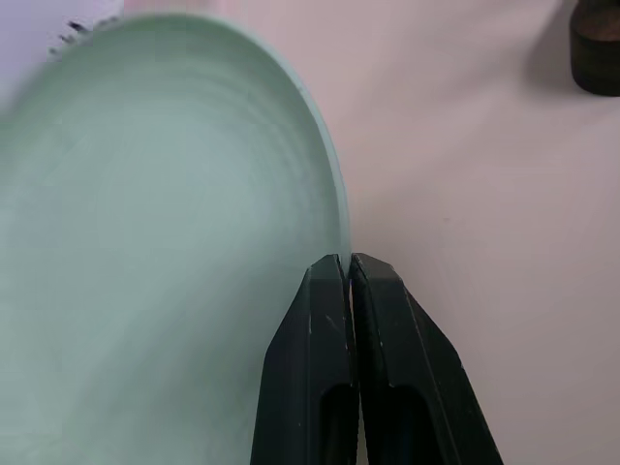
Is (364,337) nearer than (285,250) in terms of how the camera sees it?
Yes

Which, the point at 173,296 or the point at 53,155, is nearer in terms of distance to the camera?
the point at 173,296

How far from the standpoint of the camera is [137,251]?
0.14m

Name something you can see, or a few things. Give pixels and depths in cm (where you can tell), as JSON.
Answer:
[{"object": "green plate", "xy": [165, 252], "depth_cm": 13.6}, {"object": "pale counter", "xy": [475, 174]}]

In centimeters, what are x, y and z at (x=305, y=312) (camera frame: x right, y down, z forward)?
(-0.1, 1.5, 7.0)

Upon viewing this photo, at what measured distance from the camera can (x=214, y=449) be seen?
0.12m

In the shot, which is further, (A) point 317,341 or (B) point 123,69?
(B) point 123,69

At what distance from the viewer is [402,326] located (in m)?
0.07

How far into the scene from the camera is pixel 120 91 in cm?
15.4

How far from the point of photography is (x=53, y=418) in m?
0.15

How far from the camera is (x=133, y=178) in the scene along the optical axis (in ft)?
0.49

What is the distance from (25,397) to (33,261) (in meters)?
0.06

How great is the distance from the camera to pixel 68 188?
0.16 m

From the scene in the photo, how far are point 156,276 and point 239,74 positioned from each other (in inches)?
3.04

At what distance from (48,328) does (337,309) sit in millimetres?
145

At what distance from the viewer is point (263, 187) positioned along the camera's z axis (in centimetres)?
12.3

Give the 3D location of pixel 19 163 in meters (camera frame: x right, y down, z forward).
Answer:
(-0.132, -0.032, 0.172)

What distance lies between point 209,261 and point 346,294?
66 mm
